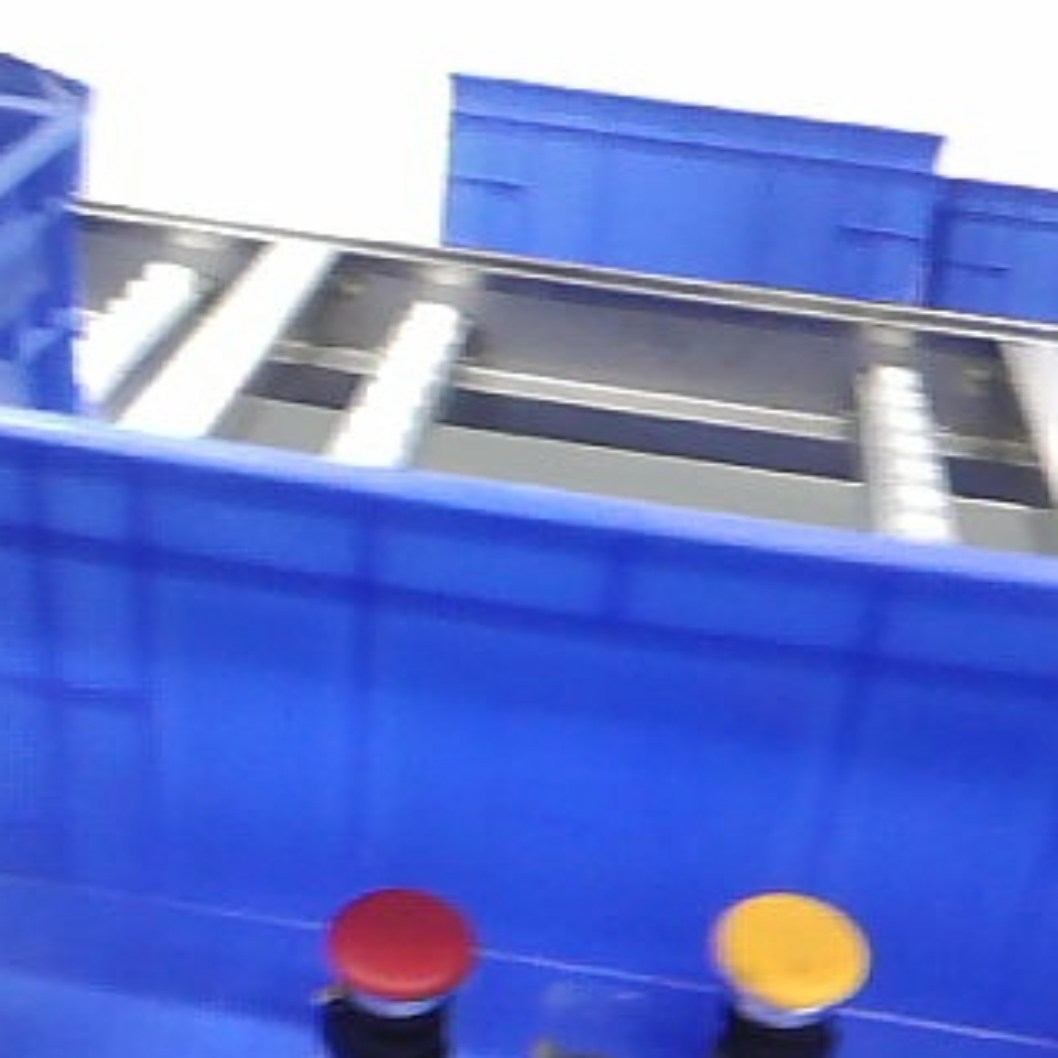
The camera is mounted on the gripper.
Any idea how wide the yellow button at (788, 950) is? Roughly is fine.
4 cm
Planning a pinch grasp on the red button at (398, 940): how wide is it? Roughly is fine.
4 cm
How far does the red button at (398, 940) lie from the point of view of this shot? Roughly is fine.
42 cm
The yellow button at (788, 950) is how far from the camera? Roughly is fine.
42 cm
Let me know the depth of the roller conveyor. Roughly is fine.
110 cm
